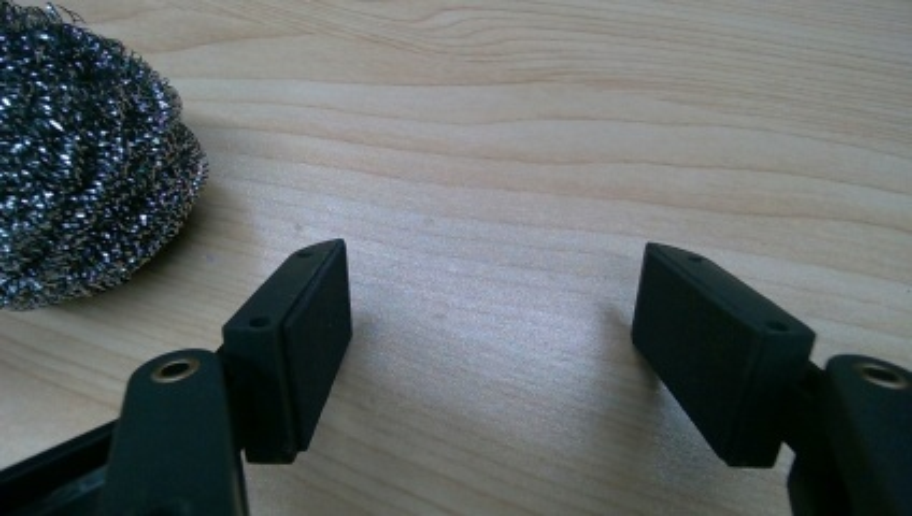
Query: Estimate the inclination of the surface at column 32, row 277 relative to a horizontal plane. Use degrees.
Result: 78°
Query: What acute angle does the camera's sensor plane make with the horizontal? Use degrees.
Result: 28°
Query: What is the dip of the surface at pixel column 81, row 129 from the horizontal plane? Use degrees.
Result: 48°
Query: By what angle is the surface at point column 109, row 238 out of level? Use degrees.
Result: 77°
